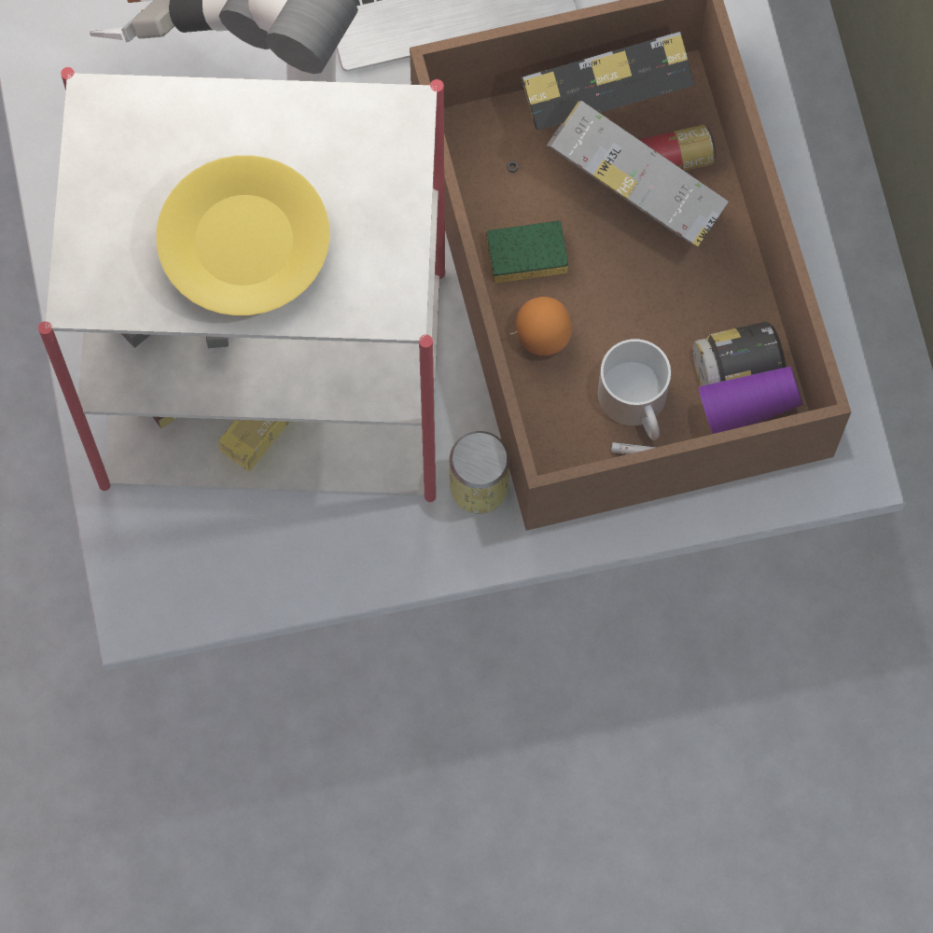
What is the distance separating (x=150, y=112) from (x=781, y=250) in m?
0.852

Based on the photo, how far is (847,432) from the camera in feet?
11.804

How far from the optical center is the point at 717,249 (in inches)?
144.59

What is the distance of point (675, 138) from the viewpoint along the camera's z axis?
3.665 meters

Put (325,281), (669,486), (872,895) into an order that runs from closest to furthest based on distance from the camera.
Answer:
(325,281), (669,486), (872,895)

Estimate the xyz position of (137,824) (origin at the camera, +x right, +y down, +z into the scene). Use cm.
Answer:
(-47.0, 51.2, 407.7)

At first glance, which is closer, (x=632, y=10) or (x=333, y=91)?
(x=333, y=91)

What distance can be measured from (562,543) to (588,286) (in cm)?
34.5

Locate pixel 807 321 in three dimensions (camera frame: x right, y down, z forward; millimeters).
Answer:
(417, -177, 3487)

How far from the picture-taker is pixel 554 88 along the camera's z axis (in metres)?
3.572

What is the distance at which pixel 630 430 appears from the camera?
11.793 ft

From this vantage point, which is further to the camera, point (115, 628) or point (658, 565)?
point (658, 565)

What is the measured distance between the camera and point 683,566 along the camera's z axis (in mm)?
4201

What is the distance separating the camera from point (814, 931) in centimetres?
403.2

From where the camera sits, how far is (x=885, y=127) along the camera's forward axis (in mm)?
4291

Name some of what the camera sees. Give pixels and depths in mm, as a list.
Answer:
- mug [634,383]: 3610 mm
- plate [243,235]: 3084 mm

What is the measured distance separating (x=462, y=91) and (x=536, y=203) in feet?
0.577

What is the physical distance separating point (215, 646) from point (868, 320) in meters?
1.299
